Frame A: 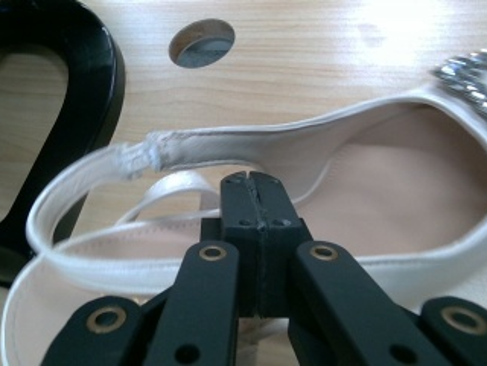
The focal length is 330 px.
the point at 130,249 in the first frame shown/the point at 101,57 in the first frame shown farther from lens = the point at 101,57 in the first frame shown
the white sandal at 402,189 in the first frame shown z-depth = 16.8cm
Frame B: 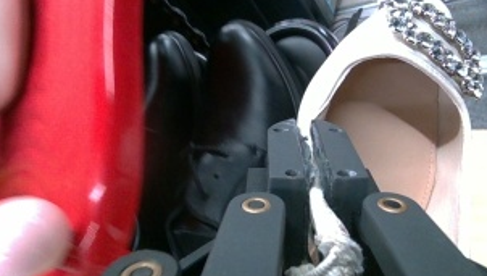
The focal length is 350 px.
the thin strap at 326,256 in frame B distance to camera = 7.2cm
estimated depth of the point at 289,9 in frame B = 150.6cm
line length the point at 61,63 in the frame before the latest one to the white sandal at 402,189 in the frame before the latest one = 26.6cm
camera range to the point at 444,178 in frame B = 15.4cm
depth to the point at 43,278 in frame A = 15.1cm
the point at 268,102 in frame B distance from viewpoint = 30.0cm
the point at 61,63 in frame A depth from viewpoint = 26.1cm
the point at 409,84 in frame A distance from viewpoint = 19.0cm
